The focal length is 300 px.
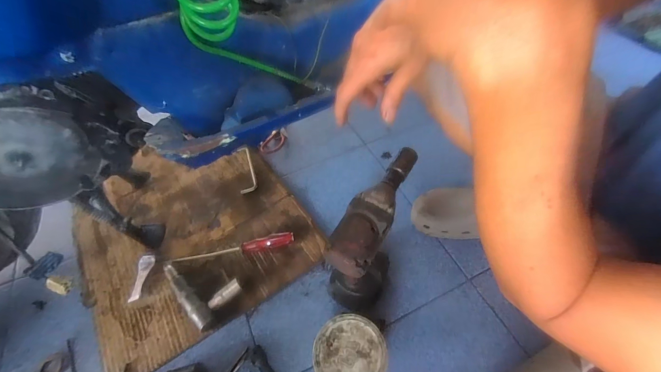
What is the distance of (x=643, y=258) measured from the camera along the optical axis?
0.29 meters

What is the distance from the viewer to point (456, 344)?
0.51m

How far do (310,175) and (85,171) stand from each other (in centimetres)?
43.0

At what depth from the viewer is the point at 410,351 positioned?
1.667 ft

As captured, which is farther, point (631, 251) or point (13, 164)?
point (13, 164)

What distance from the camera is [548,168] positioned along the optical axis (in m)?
0.17

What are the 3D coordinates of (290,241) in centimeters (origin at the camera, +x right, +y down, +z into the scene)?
(-8.0, 11.2, 61.5)

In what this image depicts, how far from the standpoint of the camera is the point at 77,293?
23.45 inches

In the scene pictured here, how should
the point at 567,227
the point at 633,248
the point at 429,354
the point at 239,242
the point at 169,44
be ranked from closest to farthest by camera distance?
the point at 567,227
the point at 633,248
the point at 169,44
the point at 429,354
the point at 239,242

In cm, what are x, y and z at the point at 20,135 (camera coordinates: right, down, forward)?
(-36.1, -5.8, 36.1)

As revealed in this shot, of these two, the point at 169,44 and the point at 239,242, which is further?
the point at 239,242

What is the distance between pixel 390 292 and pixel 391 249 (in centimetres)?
9.0

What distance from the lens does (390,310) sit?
54.5cm

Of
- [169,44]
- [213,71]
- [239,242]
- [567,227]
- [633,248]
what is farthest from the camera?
[239,242]

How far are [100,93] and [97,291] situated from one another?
38.7 cm

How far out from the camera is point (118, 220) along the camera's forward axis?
559 mm

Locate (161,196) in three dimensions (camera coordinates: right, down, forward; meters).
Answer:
(-0.399, 0.024, 0.725)

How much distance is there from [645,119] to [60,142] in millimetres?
672

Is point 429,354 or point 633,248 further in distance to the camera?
point 429,354

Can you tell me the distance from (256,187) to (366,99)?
16.56 inches

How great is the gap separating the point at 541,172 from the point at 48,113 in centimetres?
50.7

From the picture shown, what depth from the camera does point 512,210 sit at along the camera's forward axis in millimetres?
193

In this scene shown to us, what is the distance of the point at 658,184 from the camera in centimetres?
29.1
